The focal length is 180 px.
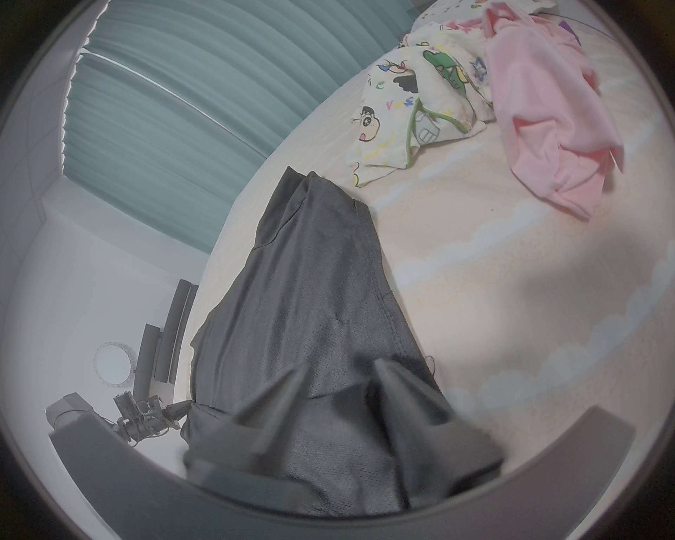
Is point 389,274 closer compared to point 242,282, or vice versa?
point 389,274

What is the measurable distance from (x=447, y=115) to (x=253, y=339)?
11.44 inches

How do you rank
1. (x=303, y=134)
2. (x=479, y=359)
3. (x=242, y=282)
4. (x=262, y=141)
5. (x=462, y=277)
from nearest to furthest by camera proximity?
(x=479, y=359)
(x=462, y=277)
(x=242, y=282)
(x=303, y=134)
(x=262, y=141)

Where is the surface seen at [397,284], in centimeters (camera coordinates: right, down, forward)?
(3.8, 0.9, 11.2)

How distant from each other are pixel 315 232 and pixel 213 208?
2.145m

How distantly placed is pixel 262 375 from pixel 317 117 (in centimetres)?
80.5

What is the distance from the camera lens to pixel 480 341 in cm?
6.9

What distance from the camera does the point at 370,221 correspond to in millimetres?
139

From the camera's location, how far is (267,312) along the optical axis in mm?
198

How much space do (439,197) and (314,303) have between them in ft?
0.408

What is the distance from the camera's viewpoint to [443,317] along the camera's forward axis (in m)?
0.087

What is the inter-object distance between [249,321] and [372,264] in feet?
0.612

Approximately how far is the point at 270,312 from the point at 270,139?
1553 millimetres

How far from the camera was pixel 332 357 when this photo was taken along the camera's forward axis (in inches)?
4.60

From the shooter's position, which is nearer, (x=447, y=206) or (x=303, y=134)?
(x=447, y=206)

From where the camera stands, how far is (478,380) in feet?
0.206

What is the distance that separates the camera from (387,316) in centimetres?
10.3

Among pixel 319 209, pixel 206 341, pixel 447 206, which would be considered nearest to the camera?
pixel 447 206

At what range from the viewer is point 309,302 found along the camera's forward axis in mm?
151

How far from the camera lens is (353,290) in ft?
0.416

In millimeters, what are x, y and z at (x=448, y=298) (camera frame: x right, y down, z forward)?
(60, 15, 89)

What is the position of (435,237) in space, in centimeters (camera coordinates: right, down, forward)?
(6.3, -2.0, 10.7)

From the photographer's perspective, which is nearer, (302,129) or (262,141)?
(302,129)
